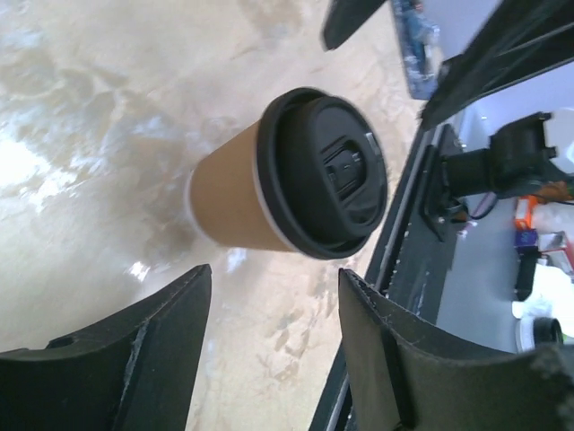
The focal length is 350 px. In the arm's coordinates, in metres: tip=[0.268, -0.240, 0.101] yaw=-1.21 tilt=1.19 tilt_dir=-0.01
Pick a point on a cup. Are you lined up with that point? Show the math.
Cup: pixel (298, 183)
Where the gripper would land if lowered vertically: (176, 280)
Error right in the picture ≈ 0.004 m
Error up in the picture ≈ 0.039 m
Picture right, in the arm's axes = (cos(yaw), sin(yaw)) = (cos(-1.21), sin(-1.21)) = (0.353, -0.936)
Picture up, in the arm's axes = (-sin(yaw), cos(yaw)) = (0.936, 0.353)
Move = error right · picture right + error up · picture up = 0.004 · (0.353, -0.936) + 0.039 · (0.936, 0.353) = (0.038, 0.010) m
Goal = tip + move = (0.268, -0.240) + (0.038, 0.010) = (0.306, -0.230) m
Distance to move = √(0.038² + 0.010²) = 0.039 m
Lined up (within 0.02 m)? 0.039 ≥ 0.02, so no
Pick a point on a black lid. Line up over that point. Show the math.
Black lid: pixel (321, 171)
Where the gripper would land if lowered vertically: (176, 280)
Error right in the picture ≈ 0.006 m
Error up in the picture ≈ 0.042 m
Picture right, in the arm's axes = (cos(yaw), sin(yaw)) = (cos(-1.21), sin(-1.21)) = (0.353, -0.936)
Picture up, in the arm's axes = (-sin(yaw), cos(yaw)) = (0.936, 0.353)
Move = error right · picture right + error up · picture up = 0.006 · (0.353, -0.936) + 0.042 · (0.936, 0.353) = (0.041, 0.009) m
Goal = tip + move = (0.268, -0.240) + (0.041, 0.009) = (0.309, -0.231) m
Distance to move = √(0.041² + 0.009²) = 0.042 m
Lined up before moving (within 0.02 m)? 0.042 ≥ 0.02, so no
